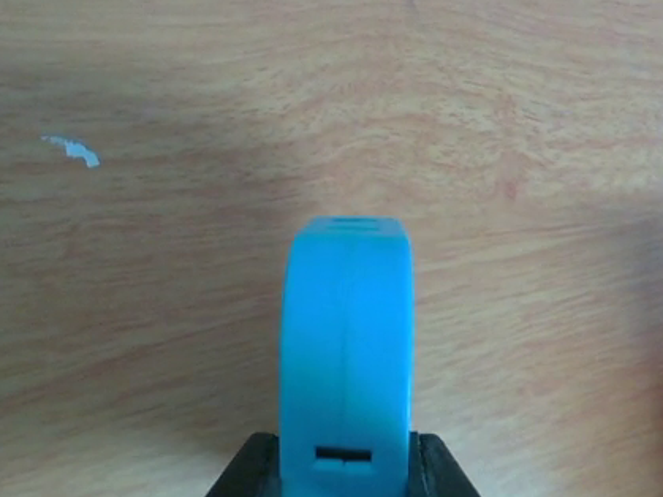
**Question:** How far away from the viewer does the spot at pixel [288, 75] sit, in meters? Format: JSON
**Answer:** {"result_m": 0.143}

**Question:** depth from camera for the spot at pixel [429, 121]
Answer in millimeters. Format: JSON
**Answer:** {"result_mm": 160}

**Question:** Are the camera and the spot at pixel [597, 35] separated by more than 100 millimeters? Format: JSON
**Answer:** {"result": true}

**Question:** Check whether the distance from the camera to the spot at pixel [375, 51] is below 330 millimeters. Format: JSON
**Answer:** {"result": true}

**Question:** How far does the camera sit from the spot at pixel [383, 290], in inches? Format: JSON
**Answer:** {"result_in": 3.1}

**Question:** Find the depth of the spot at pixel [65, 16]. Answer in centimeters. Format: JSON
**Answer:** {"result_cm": 12.3}

